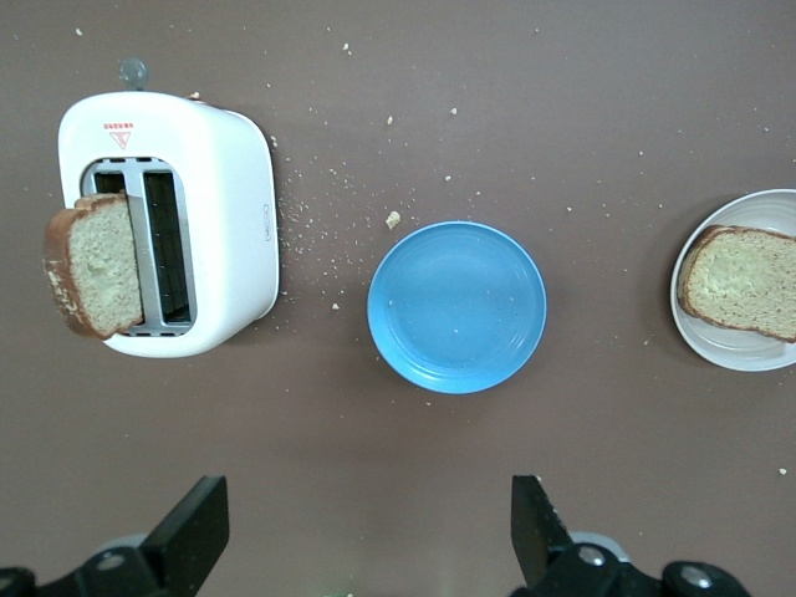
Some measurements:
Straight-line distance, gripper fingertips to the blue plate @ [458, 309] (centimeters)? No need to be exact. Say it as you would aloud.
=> forty centimetres
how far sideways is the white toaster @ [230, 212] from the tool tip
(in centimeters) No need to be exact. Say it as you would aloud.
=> fourteen centimetres to the left
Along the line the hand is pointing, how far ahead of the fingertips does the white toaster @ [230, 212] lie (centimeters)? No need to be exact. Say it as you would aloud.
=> twenty-six centimetres
